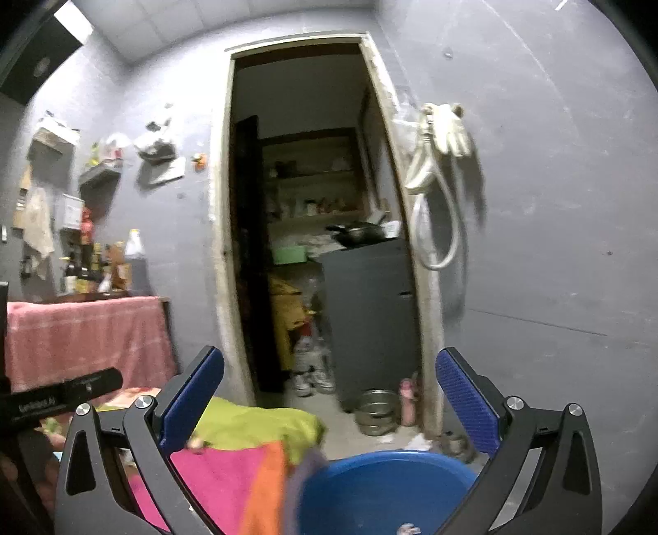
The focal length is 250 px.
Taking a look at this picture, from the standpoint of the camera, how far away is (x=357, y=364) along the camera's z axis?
1160mm

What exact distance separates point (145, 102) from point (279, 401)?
1863 millimetres

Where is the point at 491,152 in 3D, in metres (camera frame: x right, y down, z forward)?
(0.428, -0.316, 0.499)

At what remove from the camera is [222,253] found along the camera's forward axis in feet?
2.683

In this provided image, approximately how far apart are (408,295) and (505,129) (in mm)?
895

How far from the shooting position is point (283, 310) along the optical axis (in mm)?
1737

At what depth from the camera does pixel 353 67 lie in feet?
4.142

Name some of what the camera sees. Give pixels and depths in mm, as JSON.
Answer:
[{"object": "round blue plastic tub", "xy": [386, 486], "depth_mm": 331}]

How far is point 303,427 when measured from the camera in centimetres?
33.8

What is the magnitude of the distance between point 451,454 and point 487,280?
0.644 metres

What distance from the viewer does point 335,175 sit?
2097mm

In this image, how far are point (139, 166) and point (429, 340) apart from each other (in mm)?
1377

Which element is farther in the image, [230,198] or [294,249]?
[294,249]

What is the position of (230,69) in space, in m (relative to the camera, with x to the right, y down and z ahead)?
(-0.458, -0.982, 0.848)

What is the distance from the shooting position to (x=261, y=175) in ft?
5.878

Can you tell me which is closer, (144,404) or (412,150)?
(144,404)

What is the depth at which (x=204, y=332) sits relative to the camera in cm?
80.3

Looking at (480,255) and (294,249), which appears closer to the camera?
(480,255)
